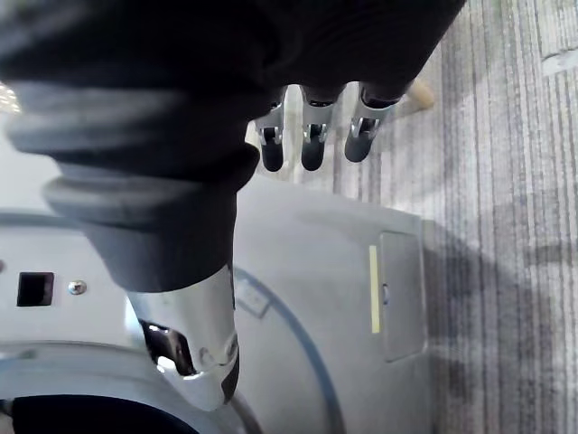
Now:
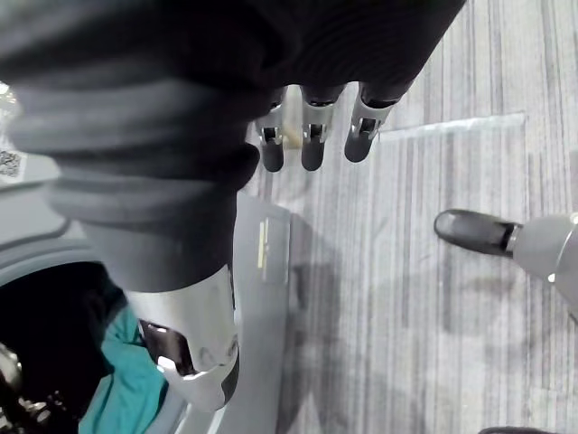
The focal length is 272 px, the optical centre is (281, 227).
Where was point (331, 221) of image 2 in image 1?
[519, 231]
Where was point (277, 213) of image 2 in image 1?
[399, 224]
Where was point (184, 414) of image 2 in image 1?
out of view
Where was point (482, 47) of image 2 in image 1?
out of view
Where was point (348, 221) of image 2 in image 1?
[564, 229]
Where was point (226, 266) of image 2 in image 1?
on the gripper
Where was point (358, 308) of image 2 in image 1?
out of view
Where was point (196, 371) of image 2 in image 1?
on the gripper
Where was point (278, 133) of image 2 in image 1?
on the gripper
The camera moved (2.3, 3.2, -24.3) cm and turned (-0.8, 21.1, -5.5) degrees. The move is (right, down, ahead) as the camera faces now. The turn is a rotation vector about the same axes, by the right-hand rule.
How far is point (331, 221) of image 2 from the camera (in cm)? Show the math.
In image 1: (519, 231)
Lens distortion: small
With the camera's turn undone = (519, 231) rotated by (0.8, -21.1, 5.5) degrees = (380, 241)
Shift in x = 380 - 331 = 49 px
Pixels from centre = 380 - 281 = 99 px
Depth = (focal length * move right - pixels from centre * move ahead) / shift = (272 * 2.3 - 99 * (-24.3)) / 49 = (625.6 - (-2405.7)) / 49 = 3031.3 / 49 = 61.9 cm
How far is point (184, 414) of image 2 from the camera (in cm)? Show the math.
In image 1: out of view, so can't triangulate
Estimated depth ≈ 39.3 cm
